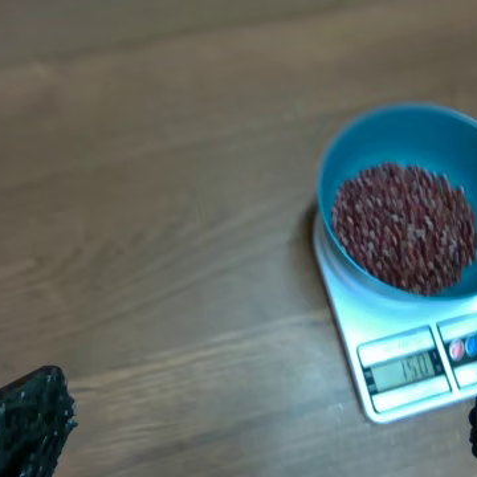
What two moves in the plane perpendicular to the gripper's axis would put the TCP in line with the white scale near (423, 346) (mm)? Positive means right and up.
118, -166
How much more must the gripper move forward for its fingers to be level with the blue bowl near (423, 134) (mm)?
305
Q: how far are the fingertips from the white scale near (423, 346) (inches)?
11.6
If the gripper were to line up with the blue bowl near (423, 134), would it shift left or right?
right
